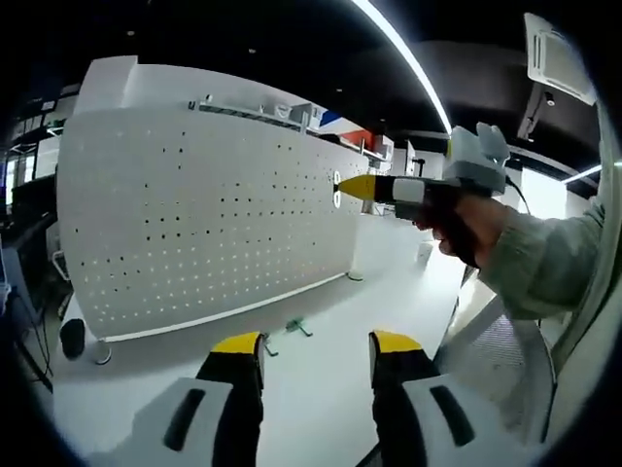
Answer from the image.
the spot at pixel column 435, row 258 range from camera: 37 inches
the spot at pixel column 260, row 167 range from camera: 13 inches
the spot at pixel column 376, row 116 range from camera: 150 inches
